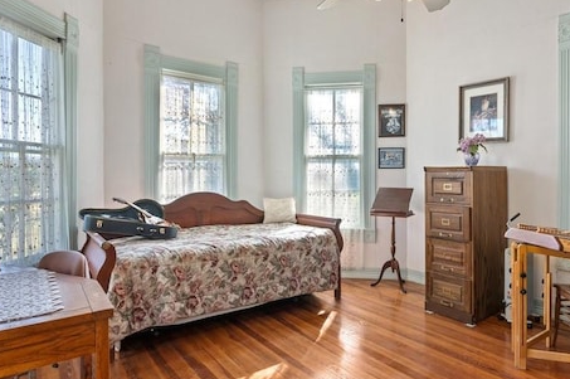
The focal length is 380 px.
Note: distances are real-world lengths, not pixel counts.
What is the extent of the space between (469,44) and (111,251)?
11.7 ft

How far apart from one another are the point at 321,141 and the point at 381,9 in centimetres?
169

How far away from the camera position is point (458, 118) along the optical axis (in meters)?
3.63

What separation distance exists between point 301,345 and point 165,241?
1394mm

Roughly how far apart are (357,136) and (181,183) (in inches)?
81.4

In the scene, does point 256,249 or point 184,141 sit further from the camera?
point 184,141

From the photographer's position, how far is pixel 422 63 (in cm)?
400

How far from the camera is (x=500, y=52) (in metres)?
3.26

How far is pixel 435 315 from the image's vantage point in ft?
10.4

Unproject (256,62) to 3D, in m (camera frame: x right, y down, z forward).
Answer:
(-0.33, -1.56, 4.66)

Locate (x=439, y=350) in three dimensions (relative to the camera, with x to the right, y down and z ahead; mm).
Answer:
(1076, 1114, 2526)

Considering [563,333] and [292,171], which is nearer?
[563,333]

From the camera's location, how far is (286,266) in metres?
3.39

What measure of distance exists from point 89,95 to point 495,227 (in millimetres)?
3763

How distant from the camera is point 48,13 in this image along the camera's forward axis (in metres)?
3.04

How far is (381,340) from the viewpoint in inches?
108

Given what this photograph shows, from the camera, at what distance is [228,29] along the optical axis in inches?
176

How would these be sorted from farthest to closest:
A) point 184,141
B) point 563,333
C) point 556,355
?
1. point 184,141
2. point 563,333
3. point 556,355

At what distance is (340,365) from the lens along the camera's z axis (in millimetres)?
2398

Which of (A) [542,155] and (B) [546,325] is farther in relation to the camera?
(A) [542,155]

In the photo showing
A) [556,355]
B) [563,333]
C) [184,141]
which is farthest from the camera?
[184,141]

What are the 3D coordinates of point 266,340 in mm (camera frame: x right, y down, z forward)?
(-126, 1119, 2854)

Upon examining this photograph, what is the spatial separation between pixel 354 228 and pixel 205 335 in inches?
84.3
